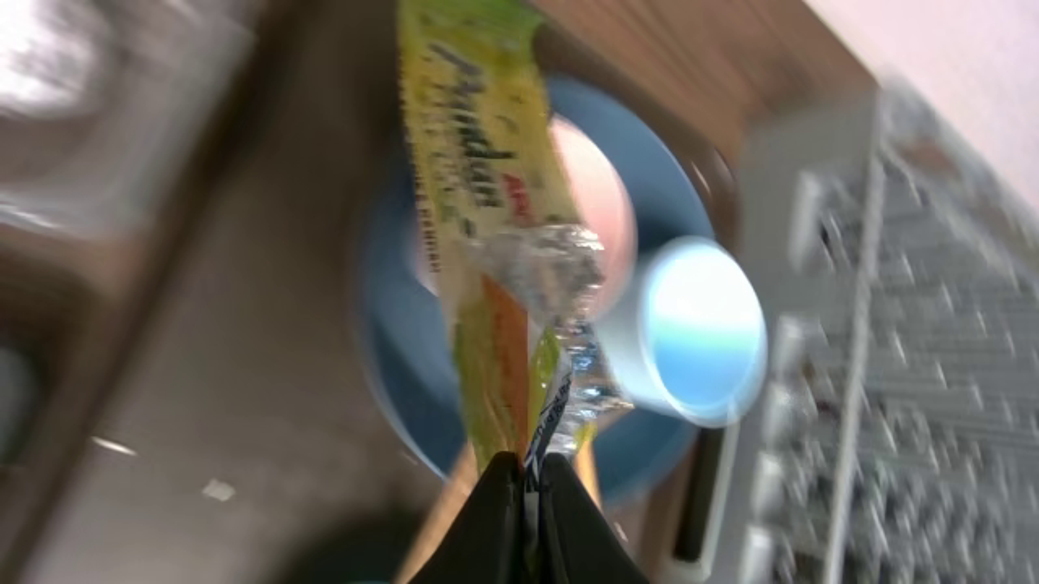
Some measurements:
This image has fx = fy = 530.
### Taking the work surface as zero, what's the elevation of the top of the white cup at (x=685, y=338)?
~89 mm

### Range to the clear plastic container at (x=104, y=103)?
~199 mm

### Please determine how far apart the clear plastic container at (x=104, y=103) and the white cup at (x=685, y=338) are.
~258 mm

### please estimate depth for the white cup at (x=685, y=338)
~247 mm

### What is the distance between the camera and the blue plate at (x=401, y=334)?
~244 mm

